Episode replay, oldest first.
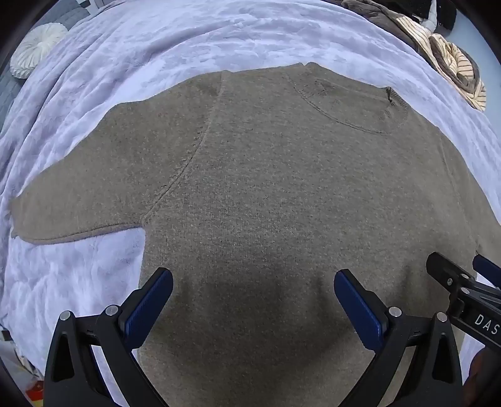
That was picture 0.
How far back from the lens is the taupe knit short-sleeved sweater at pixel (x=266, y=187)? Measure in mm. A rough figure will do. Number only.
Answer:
142
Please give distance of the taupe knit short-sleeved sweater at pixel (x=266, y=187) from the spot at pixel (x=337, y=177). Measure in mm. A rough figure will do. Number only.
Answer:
58
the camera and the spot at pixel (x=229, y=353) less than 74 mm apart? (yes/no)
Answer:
no
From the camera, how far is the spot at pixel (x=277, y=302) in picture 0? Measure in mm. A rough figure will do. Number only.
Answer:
118
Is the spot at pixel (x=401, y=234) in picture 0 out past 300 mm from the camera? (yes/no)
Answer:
no
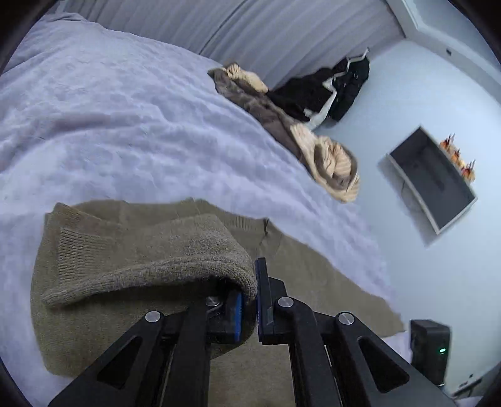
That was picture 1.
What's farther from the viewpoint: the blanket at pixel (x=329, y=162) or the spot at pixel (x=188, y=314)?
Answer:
blanket at pixel (x=329, y=162)
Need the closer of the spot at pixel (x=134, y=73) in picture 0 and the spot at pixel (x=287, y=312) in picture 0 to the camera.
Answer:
spot at pixel (x=287, y=312) in picture 0
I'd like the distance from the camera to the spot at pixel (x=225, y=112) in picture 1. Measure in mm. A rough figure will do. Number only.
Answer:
531
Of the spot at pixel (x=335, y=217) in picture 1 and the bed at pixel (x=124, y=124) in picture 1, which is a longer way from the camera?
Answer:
spot at pixel (x=335, y=217) in picture 1
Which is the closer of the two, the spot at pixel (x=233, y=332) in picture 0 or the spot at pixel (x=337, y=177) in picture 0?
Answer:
spot at pixel (x=233, y=332) in picture 0
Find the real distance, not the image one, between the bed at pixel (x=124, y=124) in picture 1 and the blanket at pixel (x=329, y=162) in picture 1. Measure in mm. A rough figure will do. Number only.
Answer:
657
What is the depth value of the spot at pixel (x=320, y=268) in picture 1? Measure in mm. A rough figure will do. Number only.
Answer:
367
